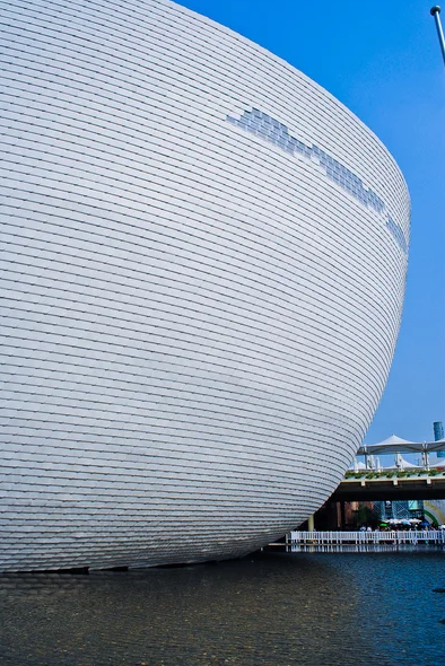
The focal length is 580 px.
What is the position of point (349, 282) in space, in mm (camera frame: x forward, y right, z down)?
(16650, 3657, -1447)

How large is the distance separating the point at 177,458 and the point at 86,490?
2.14 metres

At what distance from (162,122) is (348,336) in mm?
8006

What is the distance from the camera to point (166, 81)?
42.6ft

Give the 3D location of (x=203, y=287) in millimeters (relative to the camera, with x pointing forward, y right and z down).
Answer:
(12983, -418, -1027)

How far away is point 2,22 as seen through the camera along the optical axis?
458 inches

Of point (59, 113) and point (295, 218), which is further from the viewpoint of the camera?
point (295, 218)

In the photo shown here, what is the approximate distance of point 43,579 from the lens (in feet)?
38.1

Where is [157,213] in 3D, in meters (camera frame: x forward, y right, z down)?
(12.40, -1.39, -2.55)

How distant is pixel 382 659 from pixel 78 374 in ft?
25.8

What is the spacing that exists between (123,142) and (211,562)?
1190 centimetres

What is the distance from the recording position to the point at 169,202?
41.4 feet

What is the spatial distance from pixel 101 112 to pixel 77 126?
655 mm

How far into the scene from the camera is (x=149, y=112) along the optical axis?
41.5 ft

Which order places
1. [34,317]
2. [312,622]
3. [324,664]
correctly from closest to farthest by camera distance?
[324,664] < [312,622] < [34,317]

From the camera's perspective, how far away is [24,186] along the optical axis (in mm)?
11139

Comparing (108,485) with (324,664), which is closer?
(324,664)

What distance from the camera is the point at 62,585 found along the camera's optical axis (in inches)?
427

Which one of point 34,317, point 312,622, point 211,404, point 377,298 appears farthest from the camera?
point 377,298

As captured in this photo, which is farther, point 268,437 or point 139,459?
point 268,437

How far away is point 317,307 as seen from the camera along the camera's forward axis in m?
15.5

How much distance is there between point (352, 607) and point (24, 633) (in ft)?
14.7

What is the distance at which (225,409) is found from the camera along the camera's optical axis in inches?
533
